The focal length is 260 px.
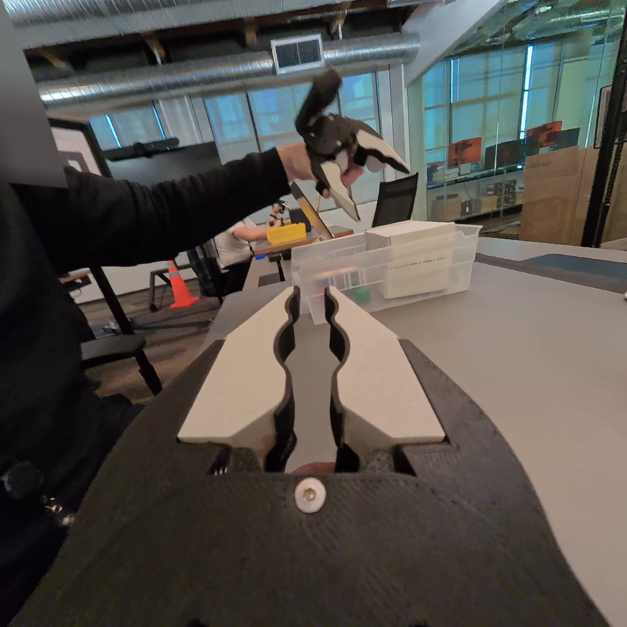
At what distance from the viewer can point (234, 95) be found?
170.83 inches

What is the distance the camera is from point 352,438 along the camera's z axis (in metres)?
0.072

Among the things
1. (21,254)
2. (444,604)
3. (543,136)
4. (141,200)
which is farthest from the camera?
(543,136)

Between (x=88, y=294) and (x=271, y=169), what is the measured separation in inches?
208.07

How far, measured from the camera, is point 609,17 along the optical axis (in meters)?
3.880

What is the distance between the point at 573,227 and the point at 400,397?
12.115 feet

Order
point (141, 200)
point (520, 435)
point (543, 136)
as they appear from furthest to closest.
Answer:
point (543, 136) > point (141, 200) > point (520, 435)

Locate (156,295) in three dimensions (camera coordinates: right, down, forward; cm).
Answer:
(-251.6, -29.1, 422.6)

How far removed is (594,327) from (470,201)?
568.4cm

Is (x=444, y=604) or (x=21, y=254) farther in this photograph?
(x=21, y=254)

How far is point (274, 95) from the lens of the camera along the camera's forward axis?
4.419m

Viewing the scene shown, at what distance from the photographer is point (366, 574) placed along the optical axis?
0.041 metres

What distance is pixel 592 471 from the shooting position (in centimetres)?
15.8

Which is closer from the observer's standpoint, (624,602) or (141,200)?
(624,602)

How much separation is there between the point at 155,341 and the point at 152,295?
1.233 meters

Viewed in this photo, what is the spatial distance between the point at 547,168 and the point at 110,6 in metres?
4.266

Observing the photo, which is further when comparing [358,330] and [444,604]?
[358,330]

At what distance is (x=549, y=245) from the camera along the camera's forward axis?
577 mm

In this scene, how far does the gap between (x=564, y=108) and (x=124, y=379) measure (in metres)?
7.550

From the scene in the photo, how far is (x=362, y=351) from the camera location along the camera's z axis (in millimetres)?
89

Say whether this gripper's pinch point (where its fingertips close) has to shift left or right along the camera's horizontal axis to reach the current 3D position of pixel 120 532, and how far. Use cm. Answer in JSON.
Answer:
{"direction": "left", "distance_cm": 3.5}

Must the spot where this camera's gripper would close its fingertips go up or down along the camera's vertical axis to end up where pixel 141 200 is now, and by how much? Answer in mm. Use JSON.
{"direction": "up", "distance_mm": 160}

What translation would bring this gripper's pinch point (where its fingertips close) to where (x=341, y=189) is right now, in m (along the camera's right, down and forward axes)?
(0.042, -0.178, 0.256)

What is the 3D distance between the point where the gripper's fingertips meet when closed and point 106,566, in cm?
12.8

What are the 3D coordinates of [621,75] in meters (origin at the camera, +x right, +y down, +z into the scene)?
(1.392, -1.074, 1.189)

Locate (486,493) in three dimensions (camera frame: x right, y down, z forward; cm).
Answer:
(3.5, 3.7, 5.3)

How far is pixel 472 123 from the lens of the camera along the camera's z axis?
186.02 inches
